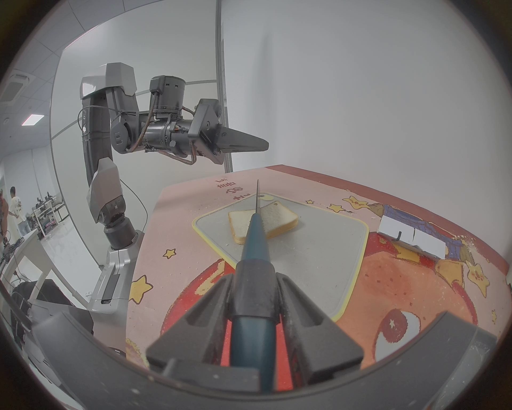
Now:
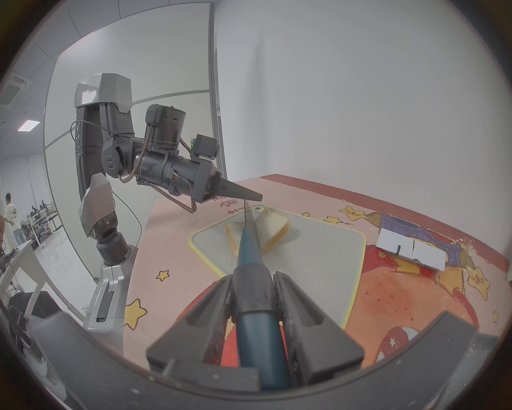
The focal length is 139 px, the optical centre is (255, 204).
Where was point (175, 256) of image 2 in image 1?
[182, 237]
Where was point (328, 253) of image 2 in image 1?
[330, 236]
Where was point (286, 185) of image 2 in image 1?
[291, 175]
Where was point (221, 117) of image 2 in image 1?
[228, 109]
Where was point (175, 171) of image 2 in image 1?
moved
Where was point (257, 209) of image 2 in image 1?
[262, 196]
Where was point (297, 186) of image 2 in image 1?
[302, 176]
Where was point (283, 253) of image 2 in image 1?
[286, 235]
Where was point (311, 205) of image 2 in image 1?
[315, 193]
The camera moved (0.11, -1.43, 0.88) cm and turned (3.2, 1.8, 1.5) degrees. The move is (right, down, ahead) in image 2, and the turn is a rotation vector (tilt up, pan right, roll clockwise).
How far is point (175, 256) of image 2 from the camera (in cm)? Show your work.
Match in image 1: (182, 237)
Lens distortion: too large to triangulate
Estimated depth ≈ 19.5 cm
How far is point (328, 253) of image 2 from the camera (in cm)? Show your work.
Match in image 1: (330, 236)
Lens distortion: too large to triangulate
Estimated depth ≈ 17.6 cm
